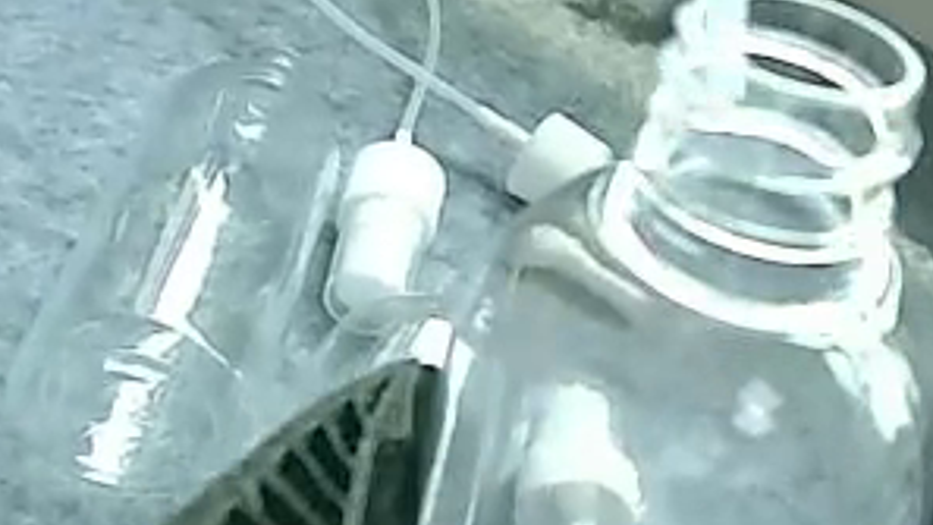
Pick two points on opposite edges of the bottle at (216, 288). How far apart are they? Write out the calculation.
Physical size: about 4.7 cm
Edges: (95, 220), (283, 326)
Apparent size = sqrt((283 - 95)^2 + (326 - 220)^2) = 216 px
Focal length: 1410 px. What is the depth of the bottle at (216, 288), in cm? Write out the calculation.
Distance from the camera = focal length * physical size / apparent size = 1410 * 4.7 / 216 = 30.7 cm
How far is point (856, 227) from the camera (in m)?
0.121
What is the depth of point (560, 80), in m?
0.401
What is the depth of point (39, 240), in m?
0.290
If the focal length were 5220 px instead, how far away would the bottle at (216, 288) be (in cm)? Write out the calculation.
Distance from the camera = focal length * physical size / apparent size = 5220 * 4.7 / 216 = 113.6 cm
